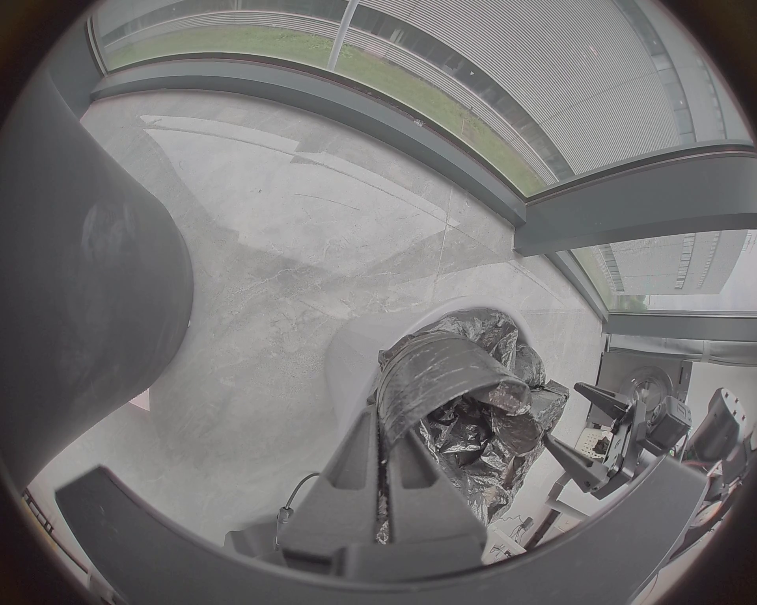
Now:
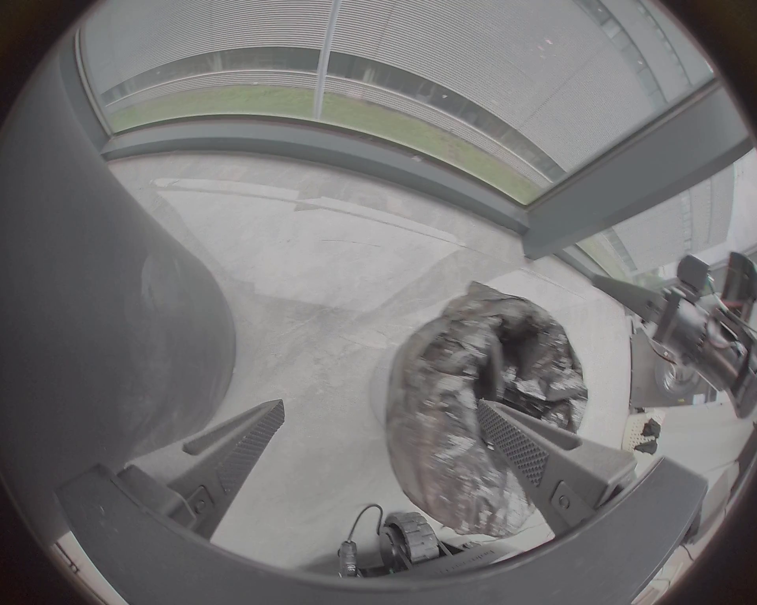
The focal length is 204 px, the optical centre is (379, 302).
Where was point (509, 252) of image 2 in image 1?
[499, 242]
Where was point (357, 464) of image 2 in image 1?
[304, 432]
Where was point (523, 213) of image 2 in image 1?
[522, 205]
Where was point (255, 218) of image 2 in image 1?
[230, 162]
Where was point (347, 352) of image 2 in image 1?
[306, 318]
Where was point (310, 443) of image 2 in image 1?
[259, 406]
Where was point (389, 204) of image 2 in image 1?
[380, 166]
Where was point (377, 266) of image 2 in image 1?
[353, 230]
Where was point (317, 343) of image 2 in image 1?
[276, 304]
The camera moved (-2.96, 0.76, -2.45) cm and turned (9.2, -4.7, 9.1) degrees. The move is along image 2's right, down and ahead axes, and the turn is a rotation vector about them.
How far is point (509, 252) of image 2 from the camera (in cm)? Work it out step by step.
Match in image 1: (499, 242)
Lens distortion: too large to triangulate
Estimated depth ≈ 54.8 cm
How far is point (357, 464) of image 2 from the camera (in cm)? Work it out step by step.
Match in image 1: (304, 432)
Lens distortion: too large to triangulate
Estimated depth ≈ 31.9 cm
